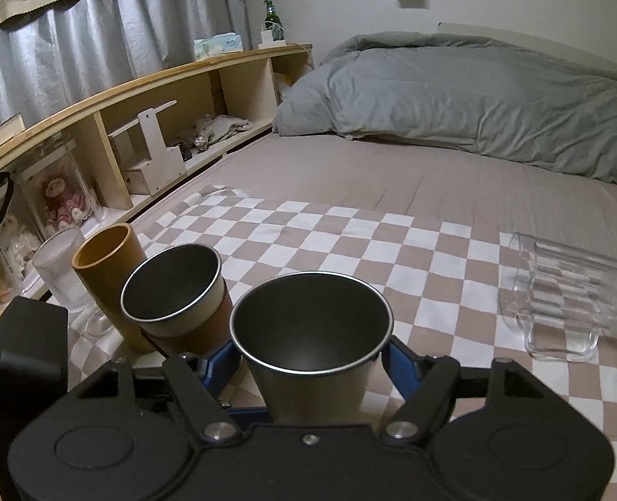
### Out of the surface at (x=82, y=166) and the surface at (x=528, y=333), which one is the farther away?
surface at (x=82, y=166)

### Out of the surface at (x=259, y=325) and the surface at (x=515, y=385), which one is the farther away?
surface at (x=259, y=325)

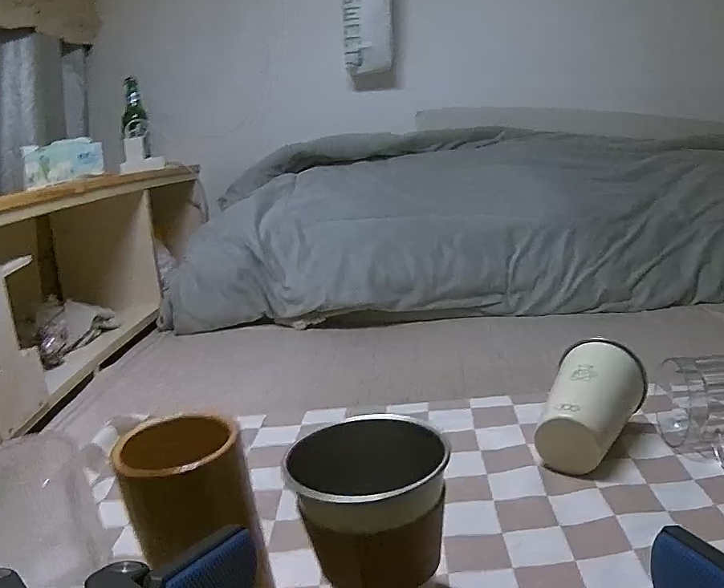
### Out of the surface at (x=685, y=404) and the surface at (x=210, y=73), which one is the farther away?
surface at (x=210, y=73)

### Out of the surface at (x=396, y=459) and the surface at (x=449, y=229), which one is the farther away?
surface at (x=449, y=229)

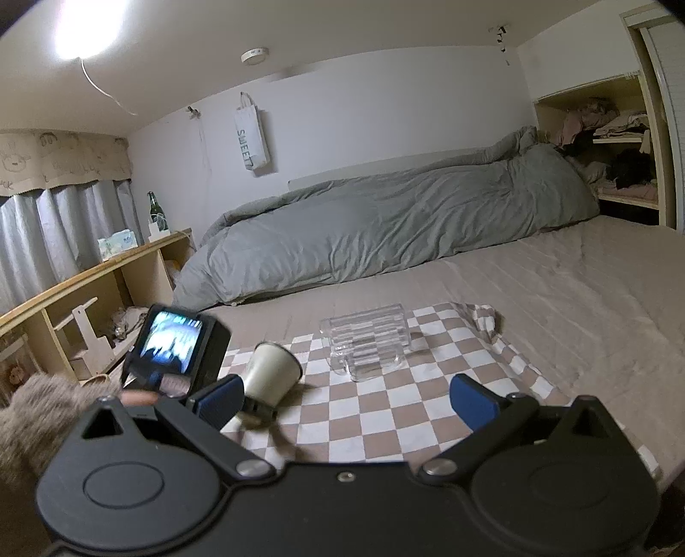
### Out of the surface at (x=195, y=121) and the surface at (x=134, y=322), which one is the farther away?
surface at (x=195, y=121)

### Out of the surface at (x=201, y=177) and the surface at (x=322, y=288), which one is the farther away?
surface at (x=201, y=177)

